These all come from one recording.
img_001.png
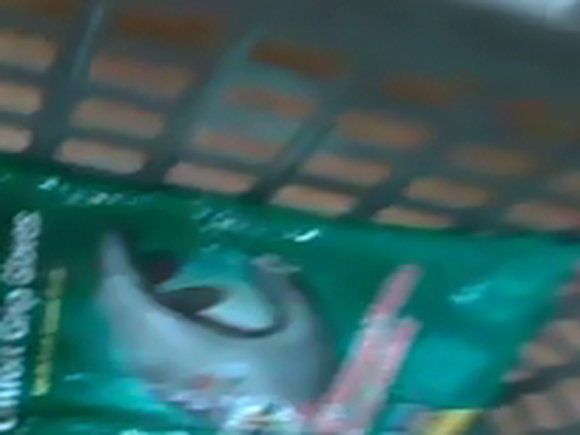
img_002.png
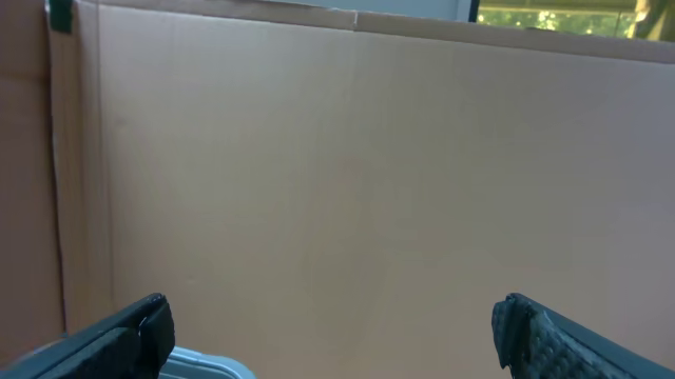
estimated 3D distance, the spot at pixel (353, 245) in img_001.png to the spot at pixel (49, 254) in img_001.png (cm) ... 10.0
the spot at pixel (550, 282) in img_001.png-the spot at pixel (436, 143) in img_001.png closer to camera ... spot at pixel (436, 143) in img_001.png
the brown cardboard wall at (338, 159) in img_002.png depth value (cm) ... 63.6
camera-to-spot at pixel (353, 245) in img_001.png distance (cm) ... 30.7
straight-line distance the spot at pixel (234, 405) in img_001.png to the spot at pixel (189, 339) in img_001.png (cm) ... 4.0
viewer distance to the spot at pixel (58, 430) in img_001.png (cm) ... 35.3
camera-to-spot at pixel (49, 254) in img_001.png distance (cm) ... 30.0
